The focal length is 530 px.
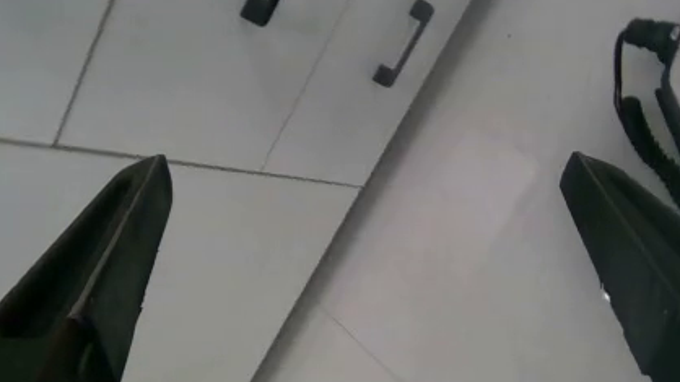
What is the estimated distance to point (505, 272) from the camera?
71.9cm

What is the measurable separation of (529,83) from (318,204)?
13.53 inches

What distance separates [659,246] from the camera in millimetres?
96

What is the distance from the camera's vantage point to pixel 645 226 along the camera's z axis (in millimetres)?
101

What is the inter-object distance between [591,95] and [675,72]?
0.860 ft

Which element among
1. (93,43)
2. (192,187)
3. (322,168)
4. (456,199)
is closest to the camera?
(93,43)

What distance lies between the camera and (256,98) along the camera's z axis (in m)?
0.48

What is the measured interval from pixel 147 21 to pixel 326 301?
592 millimetres

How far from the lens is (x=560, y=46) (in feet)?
2.36

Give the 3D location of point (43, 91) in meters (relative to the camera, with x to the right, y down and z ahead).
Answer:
(-0.194, -0.064, 0.339)

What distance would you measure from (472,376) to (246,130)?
0.47m

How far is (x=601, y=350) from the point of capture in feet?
2.11

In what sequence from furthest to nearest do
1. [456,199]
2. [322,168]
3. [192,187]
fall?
[456,199] → [322,168] → [192,187]

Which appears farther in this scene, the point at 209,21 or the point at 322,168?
the point at 322,168

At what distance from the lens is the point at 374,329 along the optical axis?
811 millimetres

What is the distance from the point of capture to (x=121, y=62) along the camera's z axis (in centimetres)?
36.7

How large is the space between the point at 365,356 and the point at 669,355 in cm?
75.7

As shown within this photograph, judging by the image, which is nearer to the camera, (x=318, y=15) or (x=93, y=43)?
(x=93, y=43)

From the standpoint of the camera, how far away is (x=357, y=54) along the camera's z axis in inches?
21.60

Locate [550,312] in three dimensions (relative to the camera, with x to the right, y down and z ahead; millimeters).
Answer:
(269, 157, 681)

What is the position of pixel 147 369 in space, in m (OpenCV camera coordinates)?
(-0.211, 0.195, 0.567)

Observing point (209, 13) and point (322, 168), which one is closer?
point (209, 13)

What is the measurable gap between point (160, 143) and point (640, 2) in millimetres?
612
